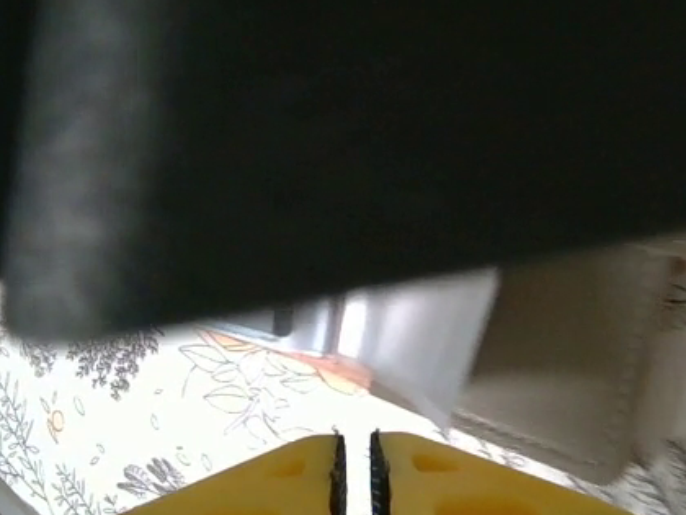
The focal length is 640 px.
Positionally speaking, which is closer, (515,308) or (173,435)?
(515,308)

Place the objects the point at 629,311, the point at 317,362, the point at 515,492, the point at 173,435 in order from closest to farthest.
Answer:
the point at 515,492 < the point at 629,311 < the point at 317,362 < the point at 173,435

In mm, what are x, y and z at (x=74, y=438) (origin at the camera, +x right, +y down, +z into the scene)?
(-95, 64, 230)

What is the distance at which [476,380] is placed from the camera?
14.4 centimetres

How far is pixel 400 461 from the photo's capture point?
81 millimetres

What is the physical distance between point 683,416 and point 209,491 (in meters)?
0.09

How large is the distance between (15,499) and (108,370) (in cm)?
7.7

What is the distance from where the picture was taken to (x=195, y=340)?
19.7 cm

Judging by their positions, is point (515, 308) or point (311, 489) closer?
point (311, 489)

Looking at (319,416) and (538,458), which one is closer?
(538,458)

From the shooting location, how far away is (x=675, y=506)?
123mm

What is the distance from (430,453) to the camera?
8.3 centimetres

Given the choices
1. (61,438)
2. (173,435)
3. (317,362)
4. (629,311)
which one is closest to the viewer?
(629,311)

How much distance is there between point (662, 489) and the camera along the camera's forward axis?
12.5 cm

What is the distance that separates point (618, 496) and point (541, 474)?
0.02 meters

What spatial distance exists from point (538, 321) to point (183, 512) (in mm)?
92

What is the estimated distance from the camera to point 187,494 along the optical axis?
2.88 inches

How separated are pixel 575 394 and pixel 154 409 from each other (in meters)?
0.13

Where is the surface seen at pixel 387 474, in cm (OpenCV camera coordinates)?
(0.5, 2.6, 7.9)

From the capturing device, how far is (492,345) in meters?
0.14

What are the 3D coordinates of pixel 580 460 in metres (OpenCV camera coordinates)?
(0.049, 0.042, 0.133)

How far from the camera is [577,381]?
0.13 metres

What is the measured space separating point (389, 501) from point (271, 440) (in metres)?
0.11
